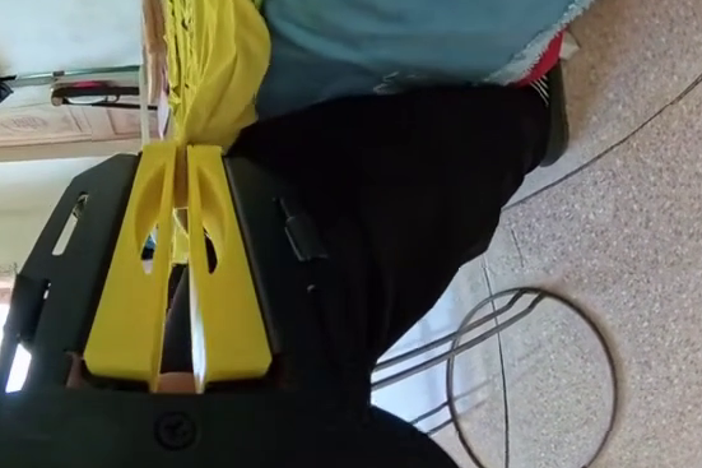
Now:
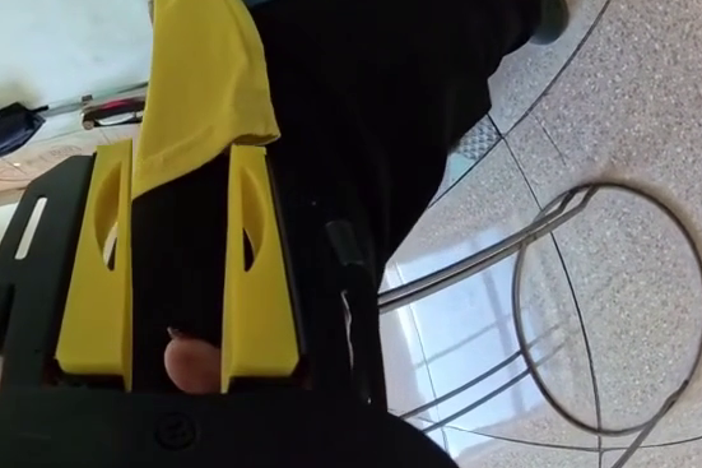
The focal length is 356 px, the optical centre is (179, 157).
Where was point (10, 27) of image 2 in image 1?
out of view
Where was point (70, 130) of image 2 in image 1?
[36, 103]
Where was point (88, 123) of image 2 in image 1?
[57, 98]
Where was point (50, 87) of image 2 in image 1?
[21, 57]
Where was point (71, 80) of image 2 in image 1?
[45, 54]
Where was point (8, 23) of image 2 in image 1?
out of view
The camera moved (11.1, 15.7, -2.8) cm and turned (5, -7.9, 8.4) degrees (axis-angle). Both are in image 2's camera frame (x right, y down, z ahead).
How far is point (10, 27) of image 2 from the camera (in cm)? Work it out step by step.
Match in image 1: out of view, so can't triangulate
Depth ≈ 181.5 cm
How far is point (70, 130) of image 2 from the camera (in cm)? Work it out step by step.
Match in image 1: (36, 103)
Lens distortion: too large to triangulate
Depth ≈ 268.7 cm
